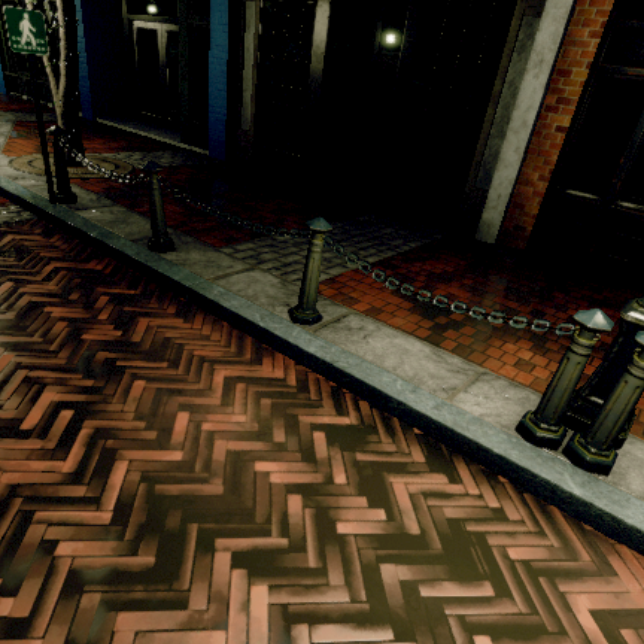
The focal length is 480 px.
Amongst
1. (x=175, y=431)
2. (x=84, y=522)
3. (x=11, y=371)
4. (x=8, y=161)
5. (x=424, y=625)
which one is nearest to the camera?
(x=424, y=625)

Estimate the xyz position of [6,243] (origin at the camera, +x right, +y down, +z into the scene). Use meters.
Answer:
(-3.34, -0.81, 5.03)

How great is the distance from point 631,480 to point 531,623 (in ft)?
3.96

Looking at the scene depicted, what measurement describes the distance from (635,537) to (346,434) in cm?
163

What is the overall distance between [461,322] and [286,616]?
3.17 metres

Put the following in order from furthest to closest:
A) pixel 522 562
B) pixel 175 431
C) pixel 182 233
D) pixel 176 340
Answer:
pixel 182 233 > pixel 176 340 > pixel 175 431 > pixel 522 562

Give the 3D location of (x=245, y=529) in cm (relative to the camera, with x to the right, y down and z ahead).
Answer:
(-38, 103, 227)

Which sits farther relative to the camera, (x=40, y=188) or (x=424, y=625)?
(x=40, y=188)

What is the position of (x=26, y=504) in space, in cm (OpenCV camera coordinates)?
(-144, 89, 222)

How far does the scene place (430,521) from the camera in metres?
2.47

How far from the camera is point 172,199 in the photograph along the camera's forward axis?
6.94 m

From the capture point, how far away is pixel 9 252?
4.84 meters

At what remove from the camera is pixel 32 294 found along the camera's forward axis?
4115 millimetres

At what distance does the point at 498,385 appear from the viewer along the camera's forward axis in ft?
11.5

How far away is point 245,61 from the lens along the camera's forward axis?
929cm

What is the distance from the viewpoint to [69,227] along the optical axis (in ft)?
17.8

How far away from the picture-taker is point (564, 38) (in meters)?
5.96

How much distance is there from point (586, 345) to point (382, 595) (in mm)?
1730

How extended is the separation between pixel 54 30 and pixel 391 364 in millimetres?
14104

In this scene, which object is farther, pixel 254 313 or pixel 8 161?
pixel 8 161

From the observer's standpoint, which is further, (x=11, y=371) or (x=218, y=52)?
(x=218, y=52)

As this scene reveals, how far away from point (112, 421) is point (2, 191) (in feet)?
16.8

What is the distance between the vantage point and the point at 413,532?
94.0 inches
